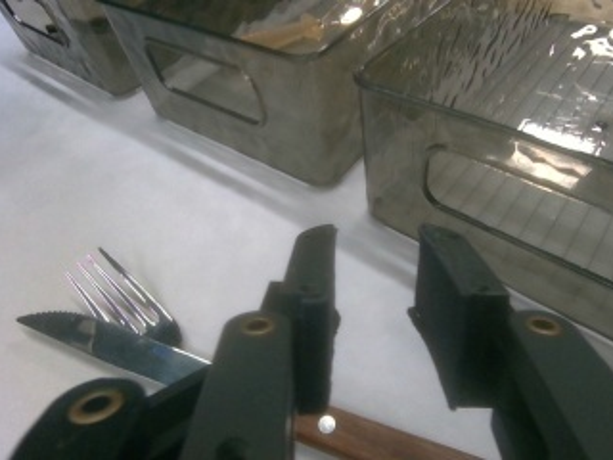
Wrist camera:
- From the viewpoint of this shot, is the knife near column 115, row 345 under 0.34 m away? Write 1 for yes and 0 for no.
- 1
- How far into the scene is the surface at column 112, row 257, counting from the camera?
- 0.212 m
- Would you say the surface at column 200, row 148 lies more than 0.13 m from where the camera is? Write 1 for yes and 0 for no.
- 1
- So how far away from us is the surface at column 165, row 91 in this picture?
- 0.255 m
